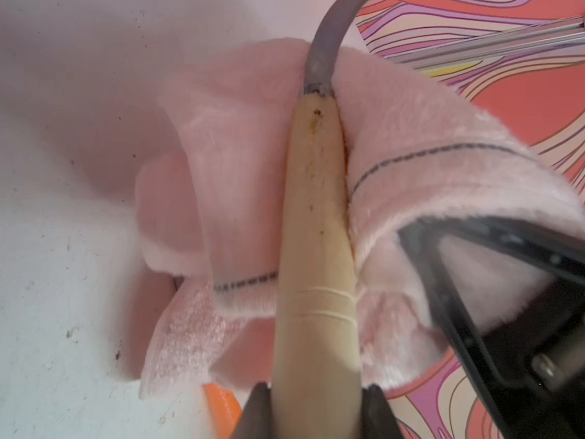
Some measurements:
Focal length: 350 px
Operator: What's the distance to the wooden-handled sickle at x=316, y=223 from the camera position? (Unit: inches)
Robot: About 4.6 in
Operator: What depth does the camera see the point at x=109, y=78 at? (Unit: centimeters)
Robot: About 19.2 cm
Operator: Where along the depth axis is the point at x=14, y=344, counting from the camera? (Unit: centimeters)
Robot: About 15.4 cm
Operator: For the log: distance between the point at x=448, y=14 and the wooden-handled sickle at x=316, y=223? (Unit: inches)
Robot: About 28.0 in
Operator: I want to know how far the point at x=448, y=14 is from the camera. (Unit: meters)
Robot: About 0.646 m
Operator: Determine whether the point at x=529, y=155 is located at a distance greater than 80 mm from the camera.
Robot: Yes
